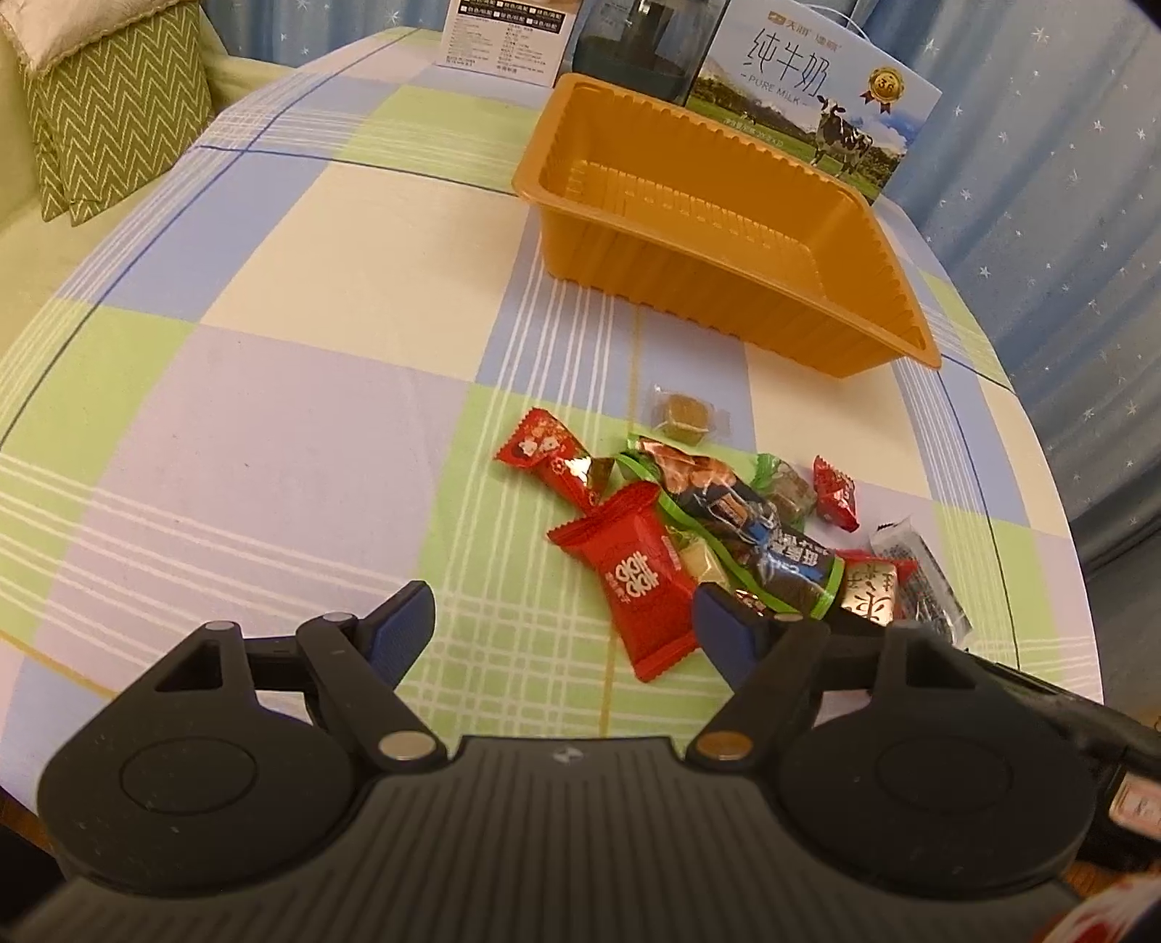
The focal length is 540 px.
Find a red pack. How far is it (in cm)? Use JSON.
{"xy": [542, 447], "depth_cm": 22.0}
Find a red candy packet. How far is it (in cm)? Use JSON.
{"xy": [622, 542], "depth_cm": 19.2}
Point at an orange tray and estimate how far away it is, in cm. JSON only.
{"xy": [671, 211], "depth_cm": 38.2}
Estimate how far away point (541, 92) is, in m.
0.480
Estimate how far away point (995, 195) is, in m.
0.593
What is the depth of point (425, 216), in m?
0.307
